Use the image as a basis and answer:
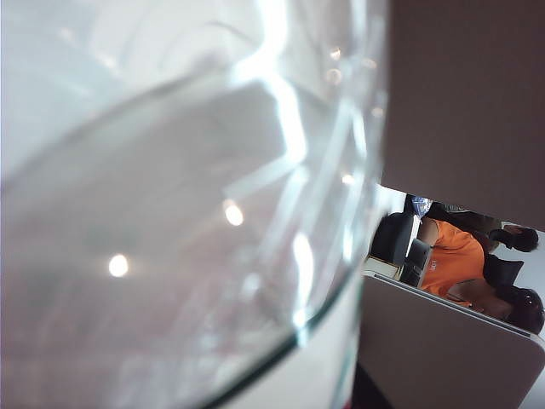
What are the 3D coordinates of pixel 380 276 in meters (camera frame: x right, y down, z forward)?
(0.192, 0.136, 0.724)

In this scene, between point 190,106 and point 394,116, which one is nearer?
point 190,106

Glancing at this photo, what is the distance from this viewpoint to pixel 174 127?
0.25 meters

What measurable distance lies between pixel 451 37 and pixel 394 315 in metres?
0.49

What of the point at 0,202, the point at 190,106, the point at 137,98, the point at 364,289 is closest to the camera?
the point at 0,202

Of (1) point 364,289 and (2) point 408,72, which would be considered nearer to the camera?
(2) point 408,72

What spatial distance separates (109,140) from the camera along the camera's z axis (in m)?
0.22

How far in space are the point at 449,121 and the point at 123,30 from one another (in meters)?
0.40

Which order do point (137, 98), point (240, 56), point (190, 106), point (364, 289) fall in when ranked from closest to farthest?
point (137, 98), point (190, 106), point (240, 56), point (364, 289)

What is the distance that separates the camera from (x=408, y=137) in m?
0.53

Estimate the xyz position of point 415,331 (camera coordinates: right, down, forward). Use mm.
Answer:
(255, 235, 716)

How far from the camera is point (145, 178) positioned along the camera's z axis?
0.783 ft

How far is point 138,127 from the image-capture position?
230 mm

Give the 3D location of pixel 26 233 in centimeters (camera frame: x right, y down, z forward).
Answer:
(-12.3, 1.5, 19.1)

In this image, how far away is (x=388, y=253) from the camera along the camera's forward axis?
2.856ft

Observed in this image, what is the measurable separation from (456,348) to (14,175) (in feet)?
2.34

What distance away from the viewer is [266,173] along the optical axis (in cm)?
34.9

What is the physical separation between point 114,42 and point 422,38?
14.59 inches

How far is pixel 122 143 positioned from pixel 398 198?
2.777 ft

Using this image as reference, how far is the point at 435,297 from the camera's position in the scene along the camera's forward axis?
26.40 inches

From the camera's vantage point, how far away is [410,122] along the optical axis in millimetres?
513

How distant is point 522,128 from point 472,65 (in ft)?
0.30
